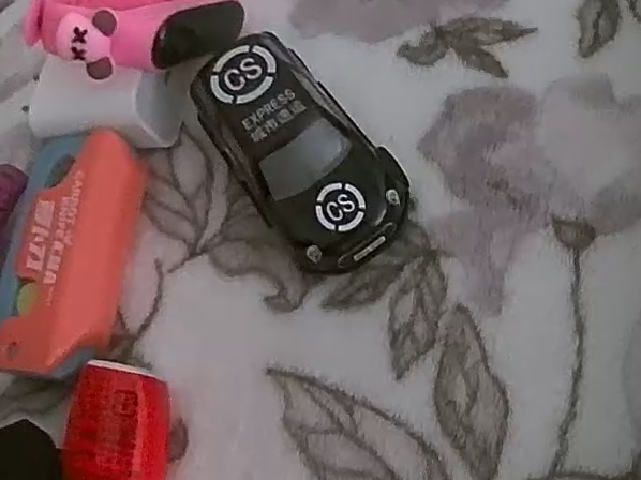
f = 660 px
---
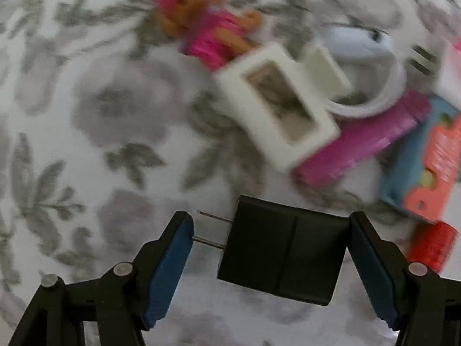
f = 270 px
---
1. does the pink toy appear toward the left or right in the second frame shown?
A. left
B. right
B
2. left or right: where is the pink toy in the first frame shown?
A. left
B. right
A
